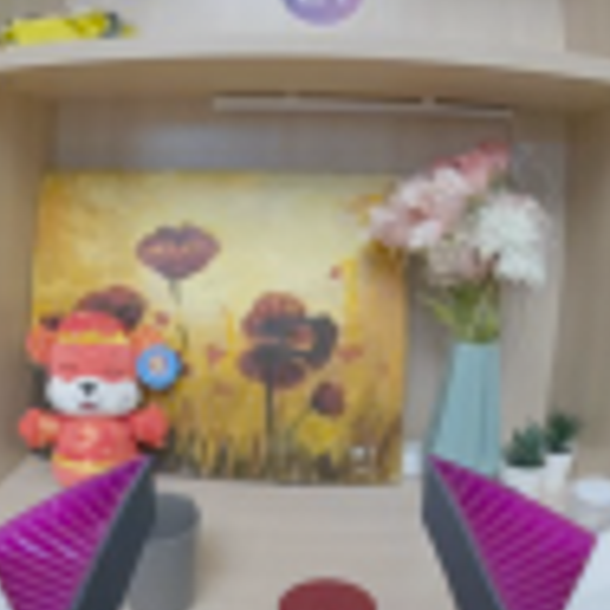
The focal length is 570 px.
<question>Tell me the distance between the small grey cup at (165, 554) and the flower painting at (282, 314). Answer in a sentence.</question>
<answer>The distance of the small grey cup at (165, 554) from the flower painting at (282, 314) is about 0.364m.</answer>
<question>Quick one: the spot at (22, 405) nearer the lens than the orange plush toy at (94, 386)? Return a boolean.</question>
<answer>False</answer>
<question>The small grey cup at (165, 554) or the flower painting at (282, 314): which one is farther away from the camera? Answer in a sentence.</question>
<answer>Of the small grey cup at (165, 554) and the flower painting at (282, 314), the one sitting further away is the flower painting.</answer>
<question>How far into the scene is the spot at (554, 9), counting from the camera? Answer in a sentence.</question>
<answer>In camera coordinates, the spot at (554, 9) has a depth of 0.691m.</answer>
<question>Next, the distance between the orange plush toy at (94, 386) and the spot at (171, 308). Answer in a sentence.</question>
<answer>Measured point to point, the orange plush toy at (94, 386) and the spot at (171, 308) are 0.156m apart.</answer>
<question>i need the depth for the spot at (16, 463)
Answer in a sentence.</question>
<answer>Relative to the camera, the spot at (16, 463) sits at a depth of 0.687m.</answer>
